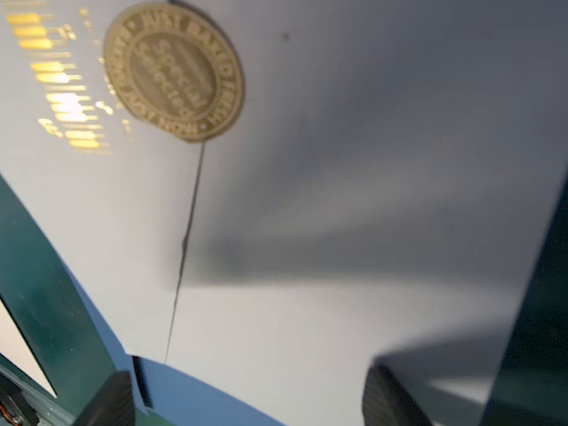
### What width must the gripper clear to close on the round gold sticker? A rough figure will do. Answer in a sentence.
The round gold sticker measures 0.03 metres across.

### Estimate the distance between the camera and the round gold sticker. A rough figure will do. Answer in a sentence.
The depth at the round gold sticker is 0.08 metres.

